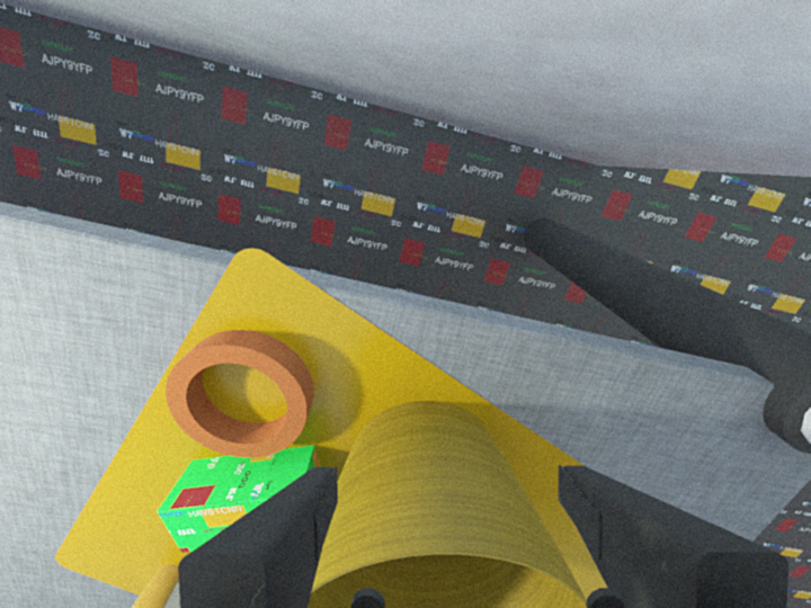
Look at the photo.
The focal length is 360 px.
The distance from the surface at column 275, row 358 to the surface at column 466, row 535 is 0.167 m.
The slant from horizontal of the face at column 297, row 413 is 0 deg.
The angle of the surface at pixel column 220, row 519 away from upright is 90 deg.
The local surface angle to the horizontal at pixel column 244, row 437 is 90 deg.
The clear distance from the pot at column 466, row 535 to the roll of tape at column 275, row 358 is 0.043 m.
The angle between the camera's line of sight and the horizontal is 67 deg.
